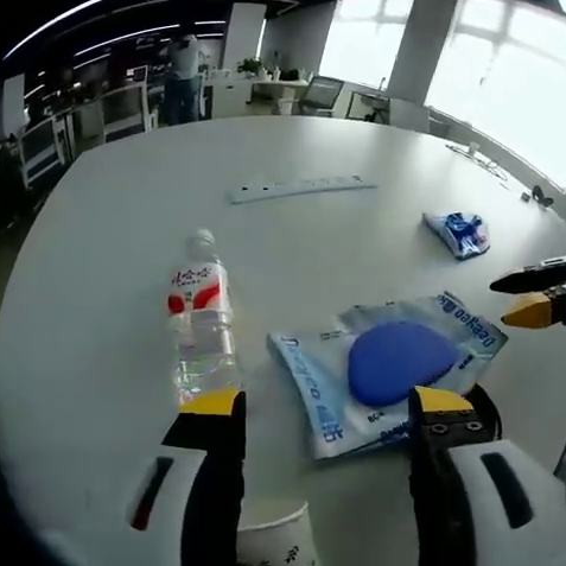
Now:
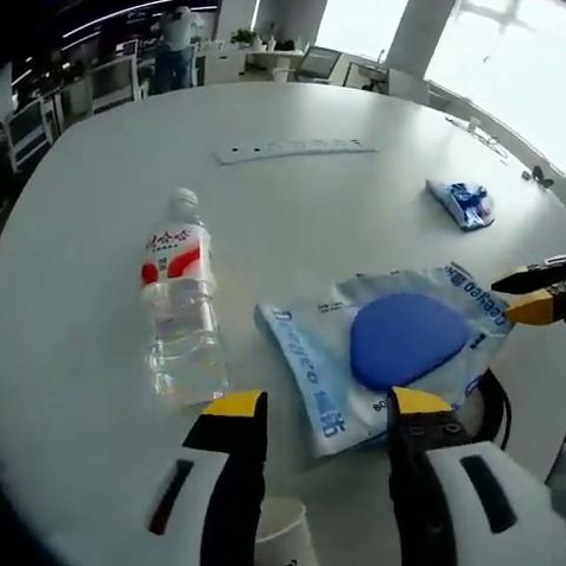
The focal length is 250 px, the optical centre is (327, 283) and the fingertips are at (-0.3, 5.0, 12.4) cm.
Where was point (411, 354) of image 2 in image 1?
[402, 374]
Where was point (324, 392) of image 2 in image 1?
[324, 407]
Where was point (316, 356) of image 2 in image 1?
[318, 376]
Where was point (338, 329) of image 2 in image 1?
[338, 353]
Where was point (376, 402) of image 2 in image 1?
[370, 414]
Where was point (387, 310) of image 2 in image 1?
[382, 336]
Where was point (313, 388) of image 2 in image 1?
[316, 402]
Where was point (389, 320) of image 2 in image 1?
[384, 346]
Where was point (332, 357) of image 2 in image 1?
[332, 377]
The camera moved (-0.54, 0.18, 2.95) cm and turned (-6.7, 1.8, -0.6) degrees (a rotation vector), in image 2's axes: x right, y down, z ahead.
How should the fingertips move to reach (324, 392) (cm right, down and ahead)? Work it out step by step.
Match in image 1: (324, 407)
Lens distortion: too large to triangulate
Estimated depth ≈ 13.3 cm
Right of the camera ≈ -0.2 cm
Down from the camera ≈ 6.3 cm
From the fingertips = (right, down, depth) - fingertips = (-0.2, 6.3, 13.3) - (-0.3, 5.0, 12.4) = (0.1, 1.3, 0.9) cm
Would closing now pinch that exact spot? maybe
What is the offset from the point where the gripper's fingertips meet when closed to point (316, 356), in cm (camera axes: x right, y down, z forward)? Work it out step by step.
Match in image 1: (318, 376)
Lens distortion: too large to triangulate
Estimated depth ≈ 15.2 cm
Right of the camera ≈ -0.7 cm
Down from the camera ≈ 4.6 cm
From the fingertips = (right, down, depth) - fingertips = (-0.7, 4.6, 15.2) - (-0.3, 5.0, 12.4) = (-0.4, -0.4, 2.8) cm
Would closing now pinch that exact spot? no
